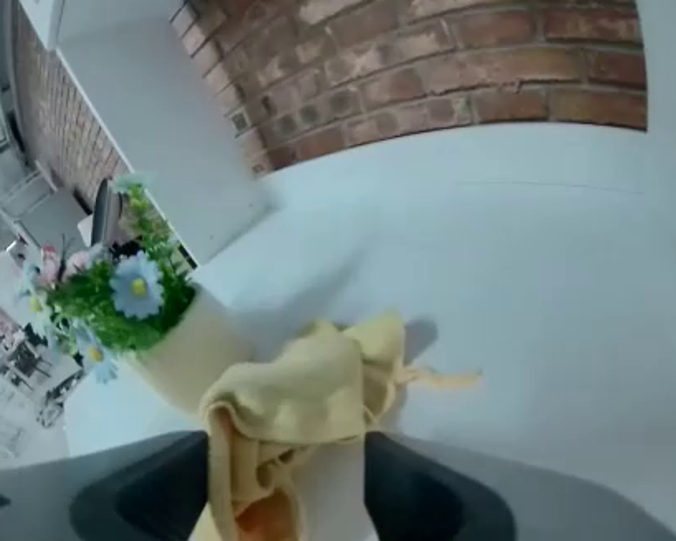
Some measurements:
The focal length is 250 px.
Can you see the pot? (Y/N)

Y.

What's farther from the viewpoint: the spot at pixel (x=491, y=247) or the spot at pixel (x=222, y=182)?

The spot at pixel (x=222, y=182).

